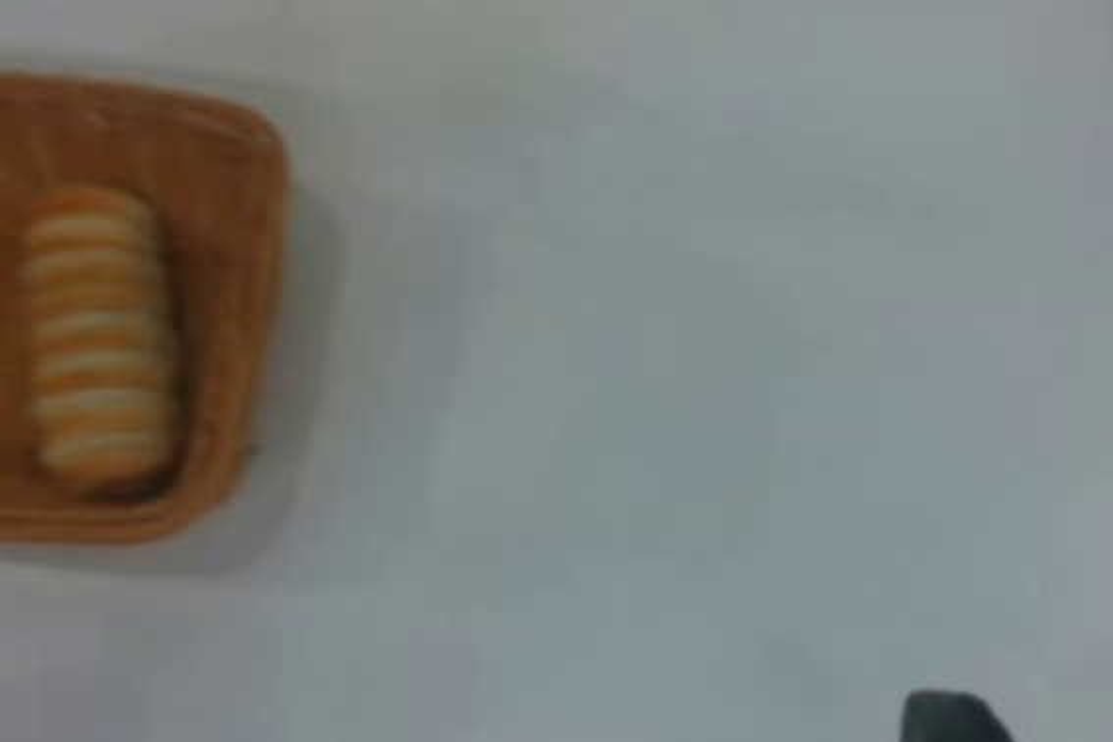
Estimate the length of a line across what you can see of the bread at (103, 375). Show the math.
True span: about 14.9 cm
Edges: (90, 187), (112, 494)
Span in the image = sqrt((112 - 90)^2 + (494 - 187)^2) = 308 px
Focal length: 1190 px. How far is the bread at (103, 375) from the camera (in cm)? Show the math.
Distance from the camera = focal length * true span / span in the image = 1190 * 14.9 / 308 = 57.6 cm
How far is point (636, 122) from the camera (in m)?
0.623
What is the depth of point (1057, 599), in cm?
56.4
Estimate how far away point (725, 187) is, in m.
0.615
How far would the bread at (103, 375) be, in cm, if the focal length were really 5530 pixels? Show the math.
Distance from the camera = focal length * true span / span in the image = 5530 * 14.9 / 308 = 267.5 cm
